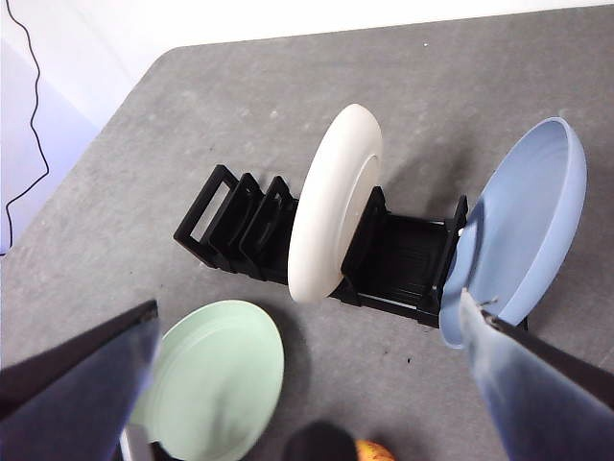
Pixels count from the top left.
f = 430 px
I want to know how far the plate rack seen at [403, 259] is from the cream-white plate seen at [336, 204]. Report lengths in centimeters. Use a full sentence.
A string stretched from the plate rack seen at [403, 259] to the cream-white plate seen at [336, 204] would measure 17.3 cm.

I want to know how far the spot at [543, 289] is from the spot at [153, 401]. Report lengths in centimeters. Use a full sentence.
A string stretched from the spot at [543, 289] to the spot at [153, 401] would measure 43.4 cm.

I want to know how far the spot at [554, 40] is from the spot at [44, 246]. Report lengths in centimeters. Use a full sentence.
A string stretched from the spot at [554, 40] to the spot at [44, 246] would measure 87.1 cm.

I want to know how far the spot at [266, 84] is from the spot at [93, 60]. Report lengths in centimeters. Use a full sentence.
A string stretched from the spot at [266, 84] to the spot at [93, 60] would measure 68.1 cm.

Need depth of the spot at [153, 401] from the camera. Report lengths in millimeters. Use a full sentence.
From the viewpoint of this photo, the spot at [153, 401] is 504 mm away.

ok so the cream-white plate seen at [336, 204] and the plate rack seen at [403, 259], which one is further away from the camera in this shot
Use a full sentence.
From the camera's viewpoint, the farther of the cream-white plate seen at [336, 204] and the plate rack seen at [403, 259] is the plate rack.

